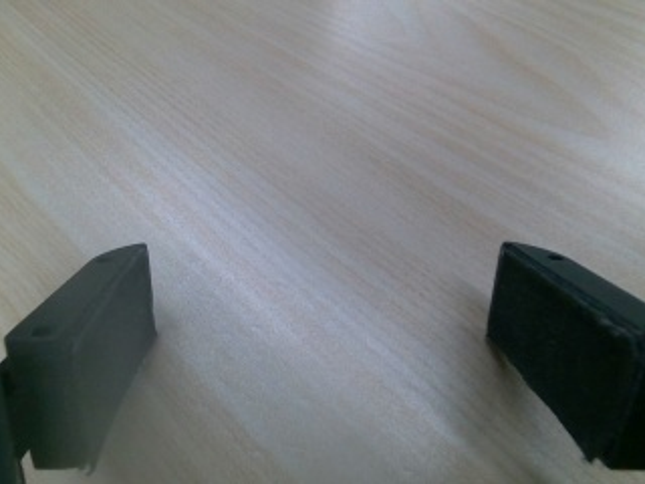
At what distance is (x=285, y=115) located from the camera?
139 mm

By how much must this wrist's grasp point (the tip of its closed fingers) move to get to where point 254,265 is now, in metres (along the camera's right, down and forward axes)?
(-0.016, 0.000, 0.001)

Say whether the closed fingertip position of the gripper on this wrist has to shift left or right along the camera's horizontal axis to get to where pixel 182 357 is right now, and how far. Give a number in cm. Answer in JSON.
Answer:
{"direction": "left", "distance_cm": 3.2}

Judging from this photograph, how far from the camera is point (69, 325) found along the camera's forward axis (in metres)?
0.060

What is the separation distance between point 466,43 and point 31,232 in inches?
6.05

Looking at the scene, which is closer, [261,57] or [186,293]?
[186,293]

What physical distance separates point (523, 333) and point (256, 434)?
58 millimetres

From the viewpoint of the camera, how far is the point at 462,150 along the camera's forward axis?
0.443ft

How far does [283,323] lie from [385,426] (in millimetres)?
33

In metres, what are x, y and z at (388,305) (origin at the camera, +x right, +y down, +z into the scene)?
(0.016, 0.016, 0.111)

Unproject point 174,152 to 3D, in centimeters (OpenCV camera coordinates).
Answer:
(-4.5, -2.7, 13.0)

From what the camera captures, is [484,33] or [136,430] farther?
[484,33]

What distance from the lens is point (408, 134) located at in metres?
0.137

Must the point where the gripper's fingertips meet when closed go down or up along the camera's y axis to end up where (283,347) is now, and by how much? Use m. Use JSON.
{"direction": "down", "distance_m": 0.019}

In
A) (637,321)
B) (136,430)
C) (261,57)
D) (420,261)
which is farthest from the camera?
(261,57)

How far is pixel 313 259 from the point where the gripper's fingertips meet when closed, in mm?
4

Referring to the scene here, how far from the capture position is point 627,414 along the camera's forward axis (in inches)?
2.56

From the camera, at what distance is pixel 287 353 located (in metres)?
0.104

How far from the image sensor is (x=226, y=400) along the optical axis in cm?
9.8

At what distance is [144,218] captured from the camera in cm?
11.9

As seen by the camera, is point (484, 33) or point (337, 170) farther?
point (484, 33)

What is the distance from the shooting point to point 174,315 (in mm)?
106

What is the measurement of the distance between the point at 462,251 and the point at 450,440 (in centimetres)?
4.7

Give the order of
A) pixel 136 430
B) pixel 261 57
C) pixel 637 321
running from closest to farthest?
1. pixel 637 321
2. pixel 136 430
3. pixel 261 57

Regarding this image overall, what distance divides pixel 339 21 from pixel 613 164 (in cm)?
10.1

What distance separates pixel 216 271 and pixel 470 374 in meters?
0.066

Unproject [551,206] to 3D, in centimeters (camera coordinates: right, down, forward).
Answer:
(6.3, -1.0, 12.7)
